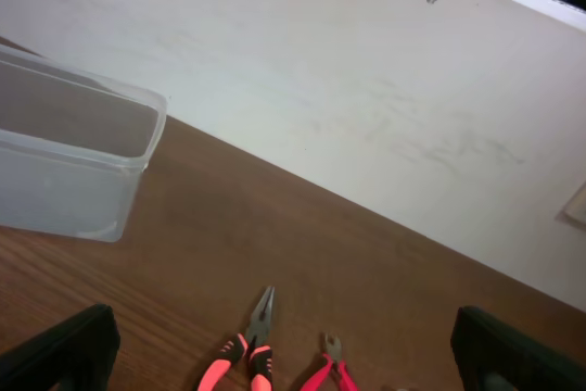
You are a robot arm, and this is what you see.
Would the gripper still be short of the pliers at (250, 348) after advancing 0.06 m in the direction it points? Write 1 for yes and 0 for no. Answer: 1
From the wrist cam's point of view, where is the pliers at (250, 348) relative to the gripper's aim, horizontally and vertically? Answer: left: 0.029 m, down: 0.160 m
